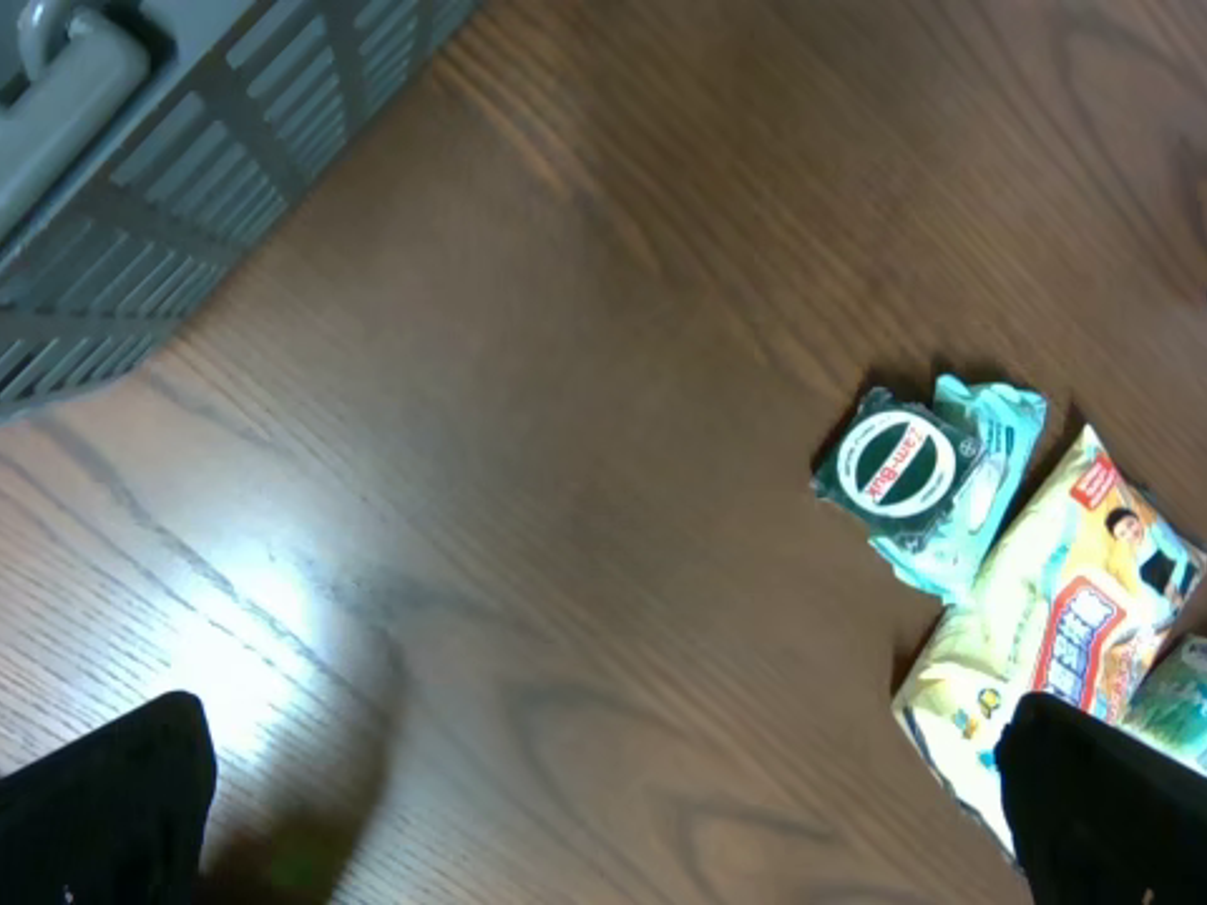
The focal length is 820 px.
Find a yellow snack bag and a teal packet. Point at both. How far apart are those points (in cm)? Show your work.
Yellow snack bag: at (1087, 579), depth ≈ 43.6 cm
Teal packet: at (992, 411), depth ≈ 42.1 cm
Gap across the image ≈ 10.8 cm
Depth gap = 43.6 − 42.1 = 1.5 cm
Distance = √(gap across the image² + depth gap²) = √(10.8² + 1.5²) = 10.9 cm
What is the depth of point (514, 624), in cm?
42.0
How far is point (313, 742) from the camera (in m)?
0.409
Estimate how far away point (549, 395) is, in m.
0.412
